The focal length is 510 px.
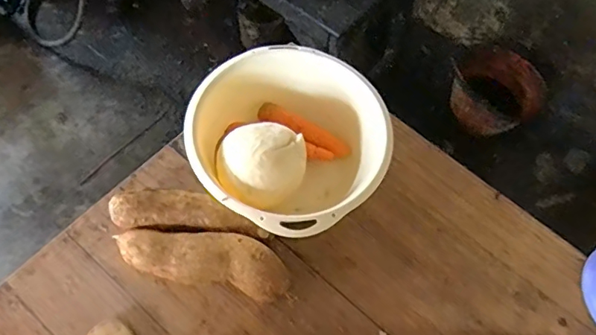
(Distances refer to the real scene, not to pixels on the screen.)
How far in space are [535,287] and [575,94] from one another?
3.872 ft

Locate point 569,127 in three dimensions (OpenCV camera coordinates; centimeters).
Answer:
(88.1, -12.9, 164.2)

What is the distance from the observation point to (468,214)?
0.687m

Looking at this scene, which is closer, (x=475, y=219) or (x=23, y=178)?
(x=475, y=219)

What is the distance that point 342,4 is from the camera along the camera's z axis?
4.040ft

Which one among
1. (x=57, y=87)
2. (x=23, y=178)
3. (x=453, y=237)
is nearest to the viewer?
(x=453, y=237)

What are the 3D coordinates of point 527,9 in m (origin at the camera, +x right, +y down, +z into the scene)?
(0.718, -0.495, 1.580)

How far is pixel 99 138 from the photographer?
1.554 m

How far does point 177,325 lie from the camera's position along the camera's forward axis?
59.8cm

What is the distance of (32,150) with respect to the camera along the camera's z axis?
5.017 feet

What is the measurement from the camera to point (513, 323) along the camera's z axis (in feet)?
2.049

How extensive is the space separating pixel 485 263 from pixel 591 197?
121.4 centimetres

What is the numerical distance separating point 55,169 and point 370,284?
1201 mm

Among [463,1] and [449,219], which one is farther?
[463,1]

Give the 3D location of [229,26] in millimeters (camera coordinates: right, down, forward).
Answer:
(-227, -465, 1666)

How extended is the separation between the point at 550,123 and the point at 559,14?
0.347 meters

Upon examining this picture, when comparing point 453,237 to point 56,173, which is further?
point 56,173

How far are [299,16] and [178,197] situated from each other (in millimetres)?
788

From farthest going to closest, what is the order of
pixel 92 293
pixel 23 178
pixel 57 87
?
pixel 57 87 > pixel 23 178 > pixel 92 293

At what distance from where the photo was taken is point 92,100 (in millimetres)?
1615

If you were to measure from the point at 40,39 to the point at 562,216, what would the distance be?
184.2cm

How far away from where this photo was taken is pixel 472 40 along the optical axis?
1715mm

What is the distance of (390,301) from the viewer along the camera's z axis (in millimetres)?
624
